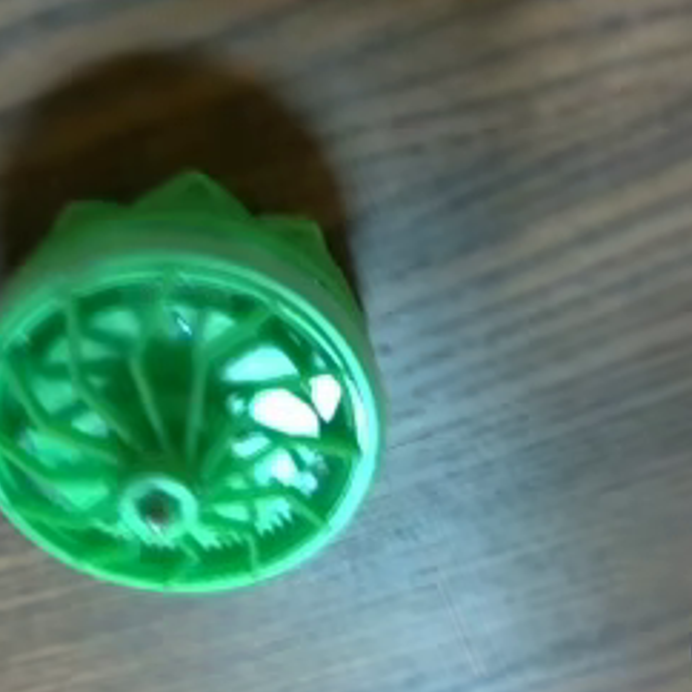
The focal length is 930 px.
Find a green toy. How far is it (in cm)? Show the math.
Pixel: (175, 387)
Edges: (4, 301), (368, 482)
Apparent size = √((368 − 4)² + (482 − 301)²) = 407 px
True size ≈ 4.8 cm
Depth = focal length × true size / apparent size = 930 × 4.8 / 407 = 11.0 cm
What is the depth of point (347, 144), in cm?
12.0
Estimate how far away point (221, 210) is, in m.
0.12
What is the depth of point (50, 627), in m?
0.16
